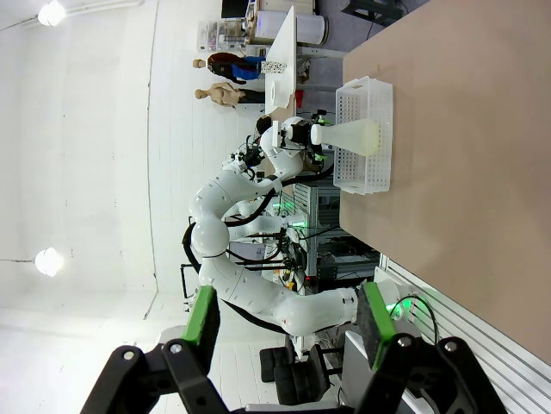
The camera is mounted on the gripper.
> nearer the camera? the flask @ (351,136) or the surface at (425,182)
surface at (425,182)
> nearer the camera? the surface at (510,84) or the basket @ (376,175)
surface at (510,84)
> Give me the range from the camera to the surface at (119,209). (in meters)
4.6
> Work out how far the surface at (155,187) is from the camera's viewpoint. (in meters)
4.7
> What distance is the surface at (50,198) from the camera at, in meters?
4.4
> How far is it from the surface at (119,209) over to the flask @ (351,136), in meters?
4.7
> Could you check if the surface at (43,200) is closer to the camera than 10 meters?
yes
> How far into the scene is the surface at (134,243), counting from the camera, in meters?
4.8
